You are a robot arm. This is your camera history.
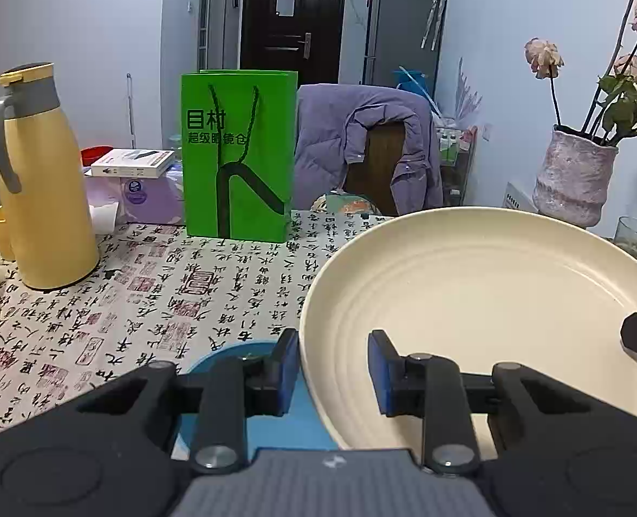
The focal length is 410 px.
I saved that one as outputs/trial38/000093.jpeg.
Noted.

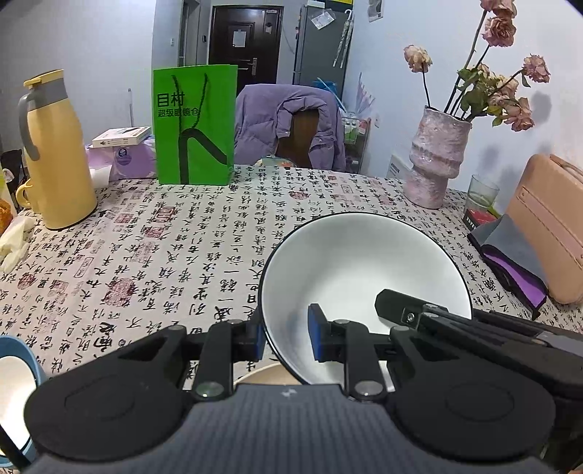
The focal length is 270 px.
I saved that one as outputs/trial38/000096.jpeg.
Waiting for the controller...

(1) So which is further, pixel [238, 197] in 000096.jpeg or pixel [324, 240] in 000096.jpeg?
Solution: It would be pixel [238, 197] in 000096.jpeg.
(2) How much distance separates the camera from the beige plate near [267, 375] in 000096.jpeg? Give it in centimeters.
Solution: 22.6 cm from the camera.
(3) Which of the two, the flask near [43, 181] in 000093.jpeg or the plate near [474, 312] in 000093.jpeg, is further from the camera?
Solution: I think the flask.
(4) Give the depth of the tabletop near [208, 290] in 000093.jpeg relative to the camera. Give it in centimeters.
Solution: That's 55.3 cm.
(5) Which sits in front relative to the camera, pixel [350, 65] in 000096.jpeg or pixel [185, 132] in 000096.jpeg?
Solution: Pixel [185, 132] in 000096.jpeg is closer.
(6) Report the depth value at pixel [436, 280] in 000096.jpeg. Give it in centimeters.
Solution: That's 15.0 cm.
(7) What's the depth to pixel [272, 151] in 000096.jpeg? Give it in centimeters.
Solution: I'd say 120.7 cm.
